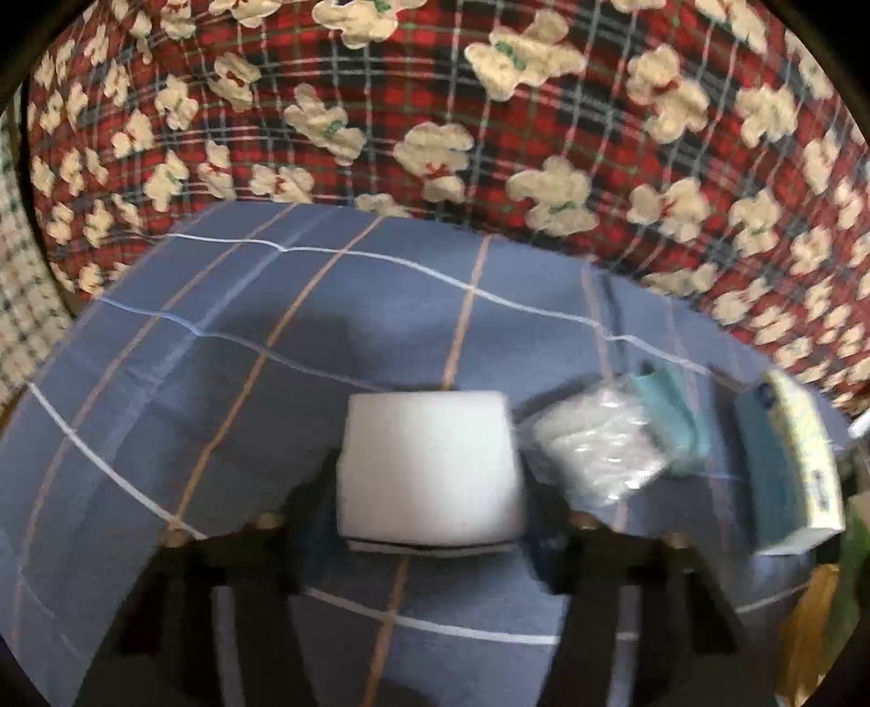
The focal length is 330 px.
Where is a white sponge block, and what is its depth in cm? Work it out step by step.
Pixel: (427, 465)
Endpoints: (337, 469), (519, 469)
Size in the image = 519 − 337 = 182 px
True size ≈ 5.8 cm
Distance from the camera = focal length × true size ÷ size in the image = 330 × 5.8 ÷ 182 = 10.5 cm
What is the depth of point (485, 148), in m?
0.198
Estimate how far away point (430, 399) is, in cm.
11.7
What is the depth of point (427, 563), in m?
0.105
